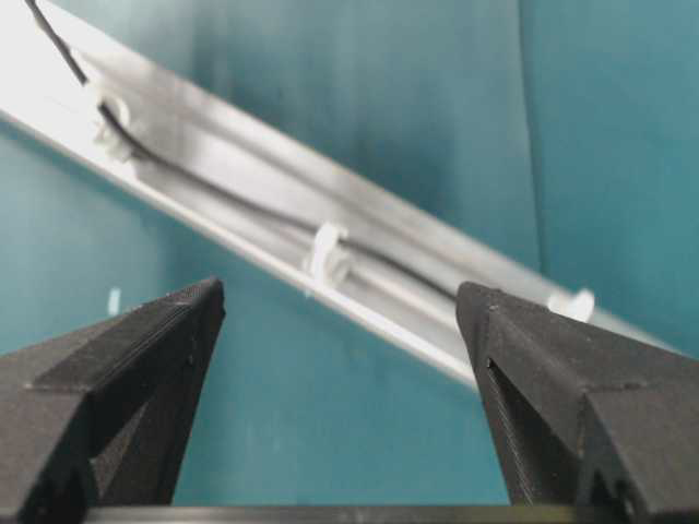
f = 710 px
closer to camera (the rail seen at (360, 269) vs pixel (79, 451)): pixel (79, 451)
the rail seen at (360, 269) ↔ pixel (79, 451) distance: 25.8 centimeters
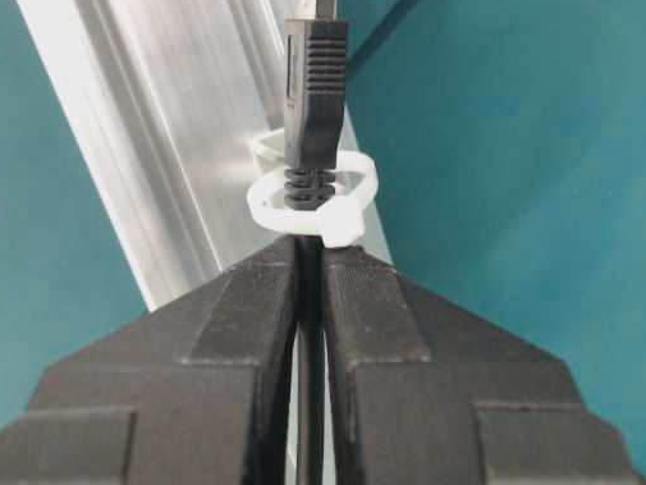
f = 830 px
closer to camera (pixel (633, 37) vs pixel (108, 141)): pixel (108, 141)
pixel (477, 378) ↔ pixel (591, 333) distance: 18.8 centimeters
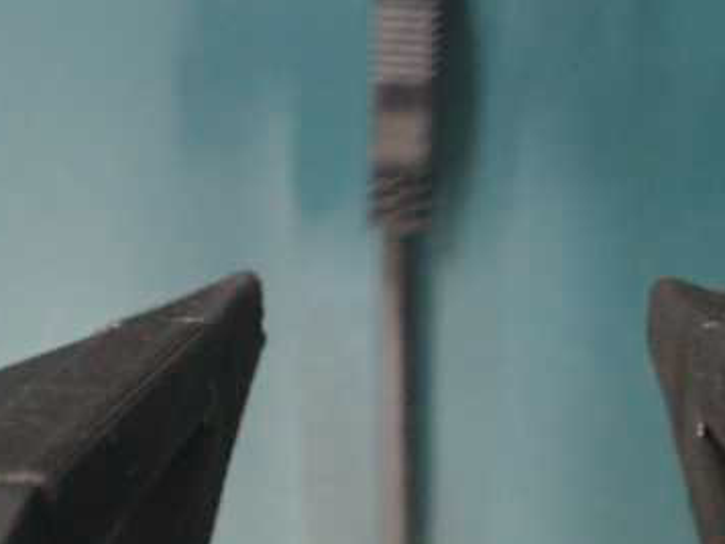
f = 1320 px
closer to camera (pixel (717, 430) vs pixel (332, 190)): pixel (717, 430)
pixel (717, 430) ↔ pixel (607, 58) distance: 6.5 centimeters
